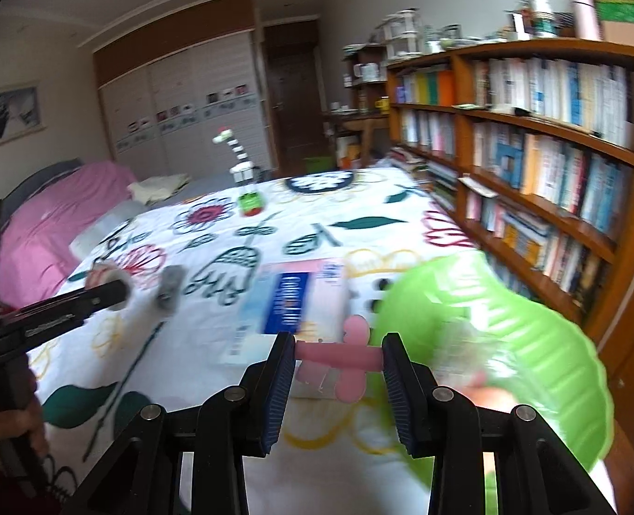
What depth does the camera see pixel (216, 145) at? 3.413 metres.
If you stretched a string from the bookshelf @ (545, 146) straight to the tissue pack @ (290, 304), how long would it be? 0.912 metres.
Which one is less deep in the scene, the blurred green basket @ (545, 345) or the bookshelf @ (545, 146)? The blurred green basket.
Could you estimate how much farther pixel (197, 278) is from the camera than the tissue pack @ (290, 304)? 0.145 metres.
Looking at this photo, what's the depth of pixel (437, 492)? 0.041 metres.
